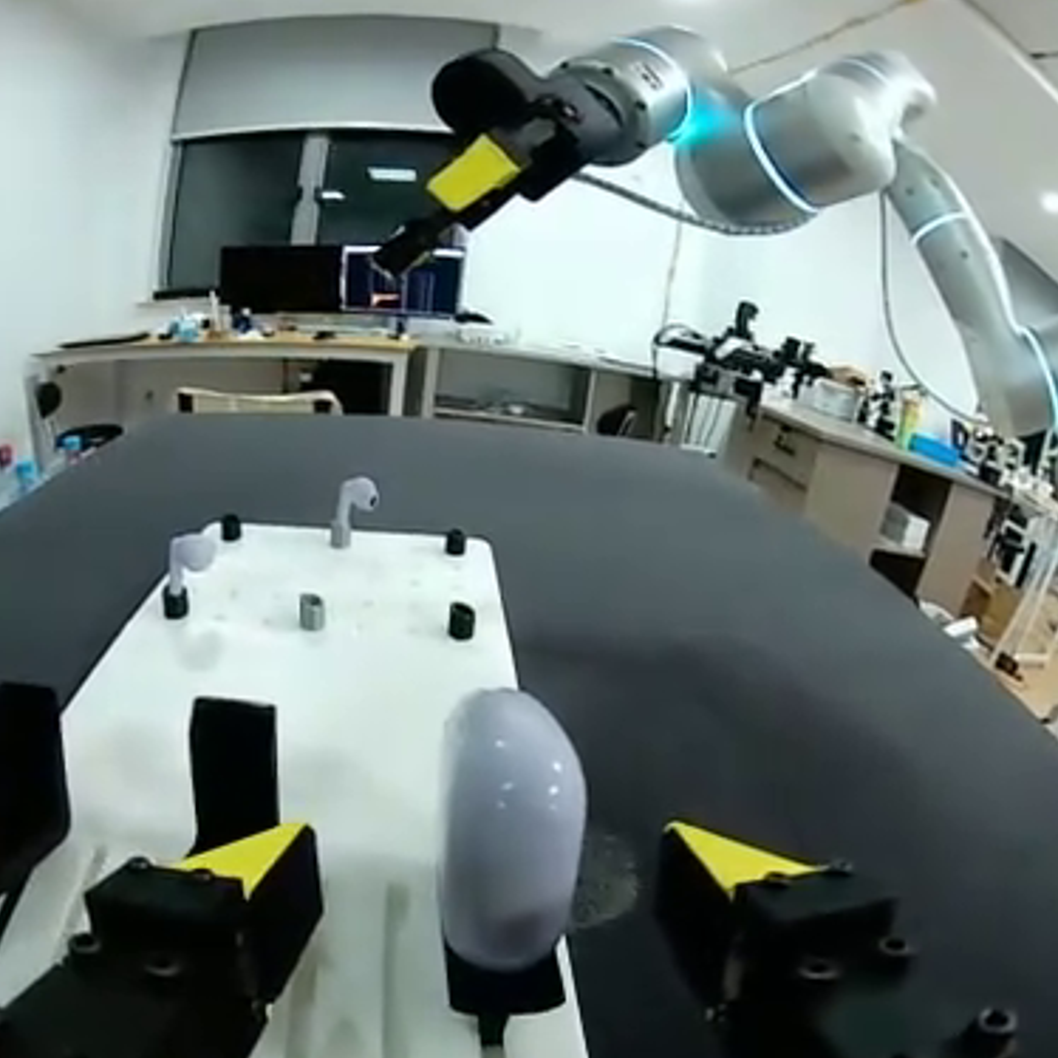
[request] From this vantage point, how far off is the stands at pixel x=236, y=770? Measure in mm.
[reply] 124 millimetres
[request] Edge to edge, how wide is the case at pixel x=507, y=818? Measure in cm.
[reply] 2.3 centimetres
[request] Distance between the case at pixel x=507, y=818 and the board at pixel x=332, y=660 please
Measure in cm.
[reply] 14.0 centimetres
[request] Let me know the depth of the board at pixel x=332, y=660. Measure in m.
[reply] 0.215 metres
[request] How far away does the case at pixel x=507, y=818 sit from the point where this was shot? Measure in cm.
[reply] 8.9 centimetres
